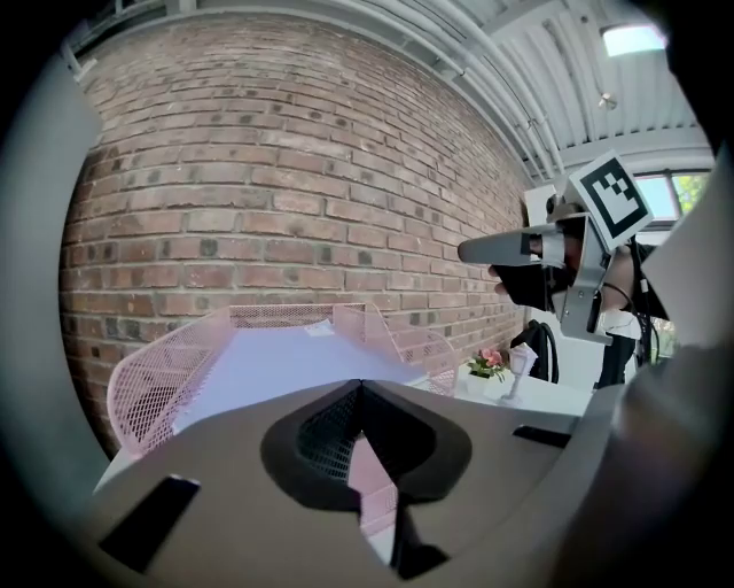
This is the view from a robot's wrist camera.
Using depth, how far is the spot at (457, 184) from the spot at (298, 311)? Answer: 79.8 cm
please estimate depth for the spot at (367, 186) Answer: 43.7 cm
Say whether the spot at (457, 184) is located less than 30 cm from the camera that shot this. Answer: no
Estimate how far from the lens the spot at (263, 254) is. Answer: 33.4 cm
